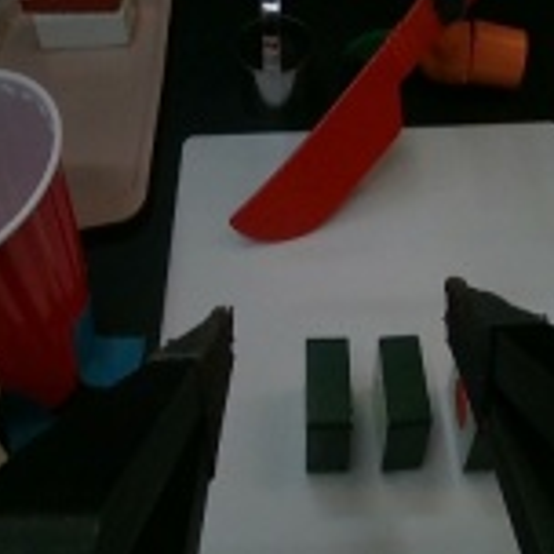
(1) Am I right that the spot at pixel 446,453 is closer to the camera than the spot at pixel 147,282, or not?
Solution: yes
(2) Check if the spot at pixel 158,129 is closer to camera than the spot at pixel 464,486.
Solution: no
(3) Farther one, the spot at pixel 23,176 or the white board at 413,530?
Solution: That would be the spot at pixel 23,176.
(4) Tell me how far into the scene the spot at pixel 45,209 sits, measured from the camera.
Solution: Roughly 25.0 centimeters from the viewpoint.
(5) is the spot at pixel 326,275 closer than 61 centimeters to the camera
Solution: yes
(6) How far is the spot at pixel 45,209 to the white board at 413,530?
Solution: That's roughly 19.4 centimeters.
